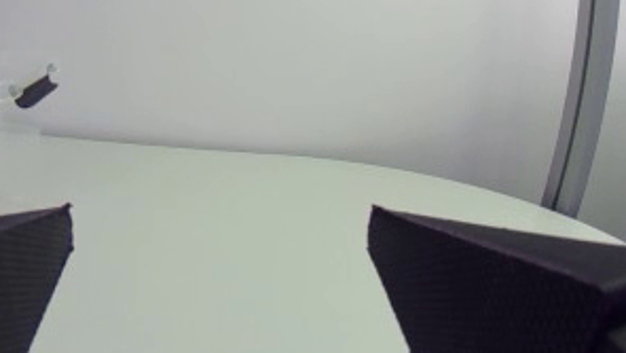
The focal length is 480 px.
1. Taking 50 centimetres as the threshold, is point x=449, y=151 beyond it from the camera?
Yep
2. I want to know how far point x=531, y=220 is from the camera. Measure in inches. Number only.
25
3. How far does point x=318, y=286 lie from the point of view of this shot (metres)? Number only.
0.45
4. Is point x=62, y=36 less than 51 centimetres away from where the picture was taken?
Nope
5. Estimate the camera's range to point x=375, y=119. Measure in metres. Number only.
0.84
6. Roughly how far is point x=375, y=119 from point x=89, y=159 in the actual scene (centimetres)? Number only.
48
